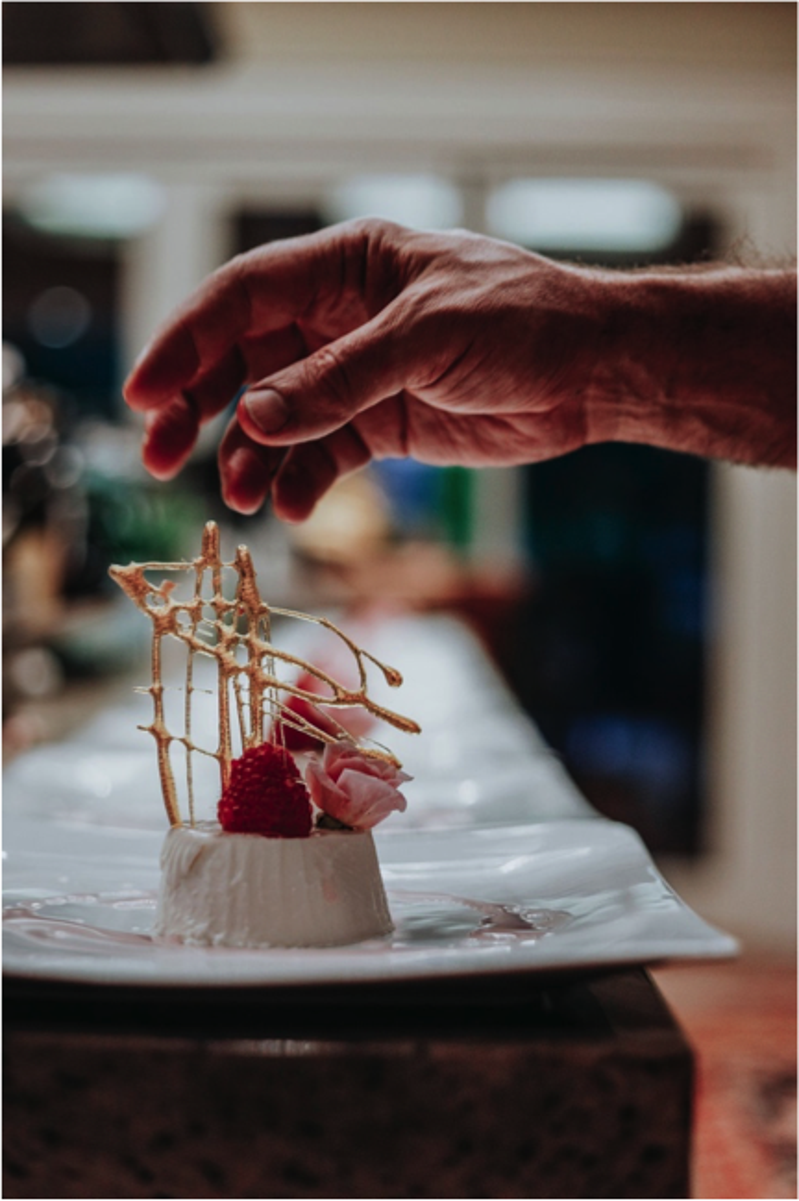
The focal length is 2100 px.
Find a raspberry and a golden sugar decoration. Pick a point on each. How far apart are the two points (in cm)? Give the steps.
Raspberry: at (265, 796), depth ≈ 59.5 cm
Golden sugar decoration: at (235, 670), depth ≈ 61.6 cm
Offset in the image plane ≈ 3.6 cm
Depth offset = 61.6 - 59.5 = 2.1 cm
Straight-line distance = √(offset in the image plane² + depth offset²) = √(3.6² + 2.1²) = 4.2 cm
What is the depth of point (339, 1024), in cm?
50.8
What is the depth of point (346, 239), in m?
0.73
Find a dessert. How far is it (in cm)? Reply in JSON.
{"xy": [267, 792], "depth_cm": 59.5}
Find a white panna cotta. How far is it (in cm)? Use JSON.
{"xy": [270, 889], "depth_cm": 58.4}
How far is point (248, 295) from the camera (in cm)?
75.0
